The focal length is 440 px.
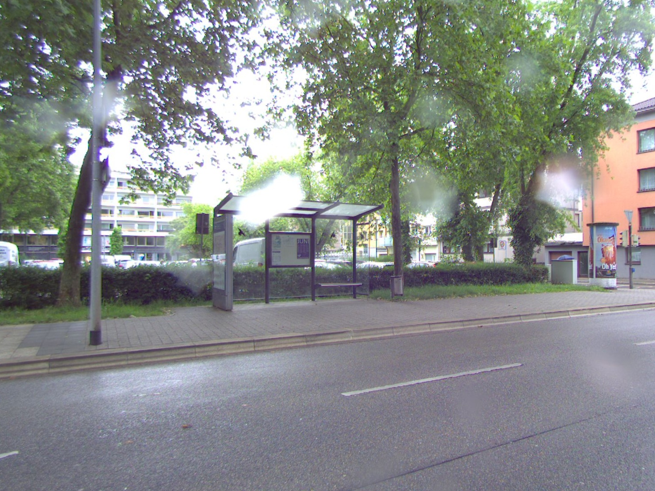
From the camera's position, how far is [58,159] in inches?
2009

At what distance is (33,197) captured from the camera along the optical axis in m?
52.1

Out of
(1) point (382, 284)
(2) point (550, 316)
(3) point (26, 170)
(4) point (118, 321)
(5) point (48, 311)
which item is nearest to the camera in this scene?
(4) point (118, 321)

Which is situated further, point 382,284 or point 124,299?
point 382,284

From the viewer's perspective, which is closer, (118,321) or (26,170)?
(118,321)

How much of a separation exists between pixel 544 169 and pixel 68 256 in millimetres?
19812

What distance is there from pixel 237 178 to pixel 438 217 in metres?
26.9

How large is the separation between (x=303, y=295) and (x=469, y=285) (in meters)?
6.04

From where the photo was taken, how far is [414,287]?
14656 mm

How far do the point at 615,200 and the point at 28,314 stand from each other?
36.9m

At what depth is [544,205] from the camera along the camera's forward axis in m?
19.9

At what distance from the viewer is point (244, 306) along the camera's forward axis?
11.3 metres

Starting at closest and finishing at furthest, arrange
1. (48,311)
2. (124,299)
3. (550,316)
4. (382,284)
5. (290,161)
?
(48,311) → (550,316) → (124,299) → (382,284) → (290,161)

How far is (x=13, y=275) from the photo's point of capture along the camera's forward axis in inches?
461

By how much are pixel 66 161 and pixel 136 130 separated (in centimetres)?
4382

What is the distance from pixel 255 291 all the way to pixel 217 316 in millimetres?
5119

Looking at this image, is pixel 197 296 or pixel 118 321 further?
pixel 197 296

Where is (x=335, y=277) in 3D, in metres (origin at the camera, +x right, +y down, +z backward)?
(0.30, 1.17, -16.31)

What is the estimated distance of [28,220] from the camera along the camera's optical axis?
207 ft

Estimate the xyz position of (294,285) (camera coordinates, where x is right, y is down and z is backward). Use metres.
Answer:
(-1.14, 1.36, -15.74)

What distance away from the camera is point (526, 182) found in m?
20.4

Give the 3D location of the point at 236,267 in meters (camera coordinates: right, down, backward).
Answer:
(-2.96, 0.71, -14.55)

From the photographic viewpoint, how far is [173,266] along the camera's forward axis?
44.6 feet
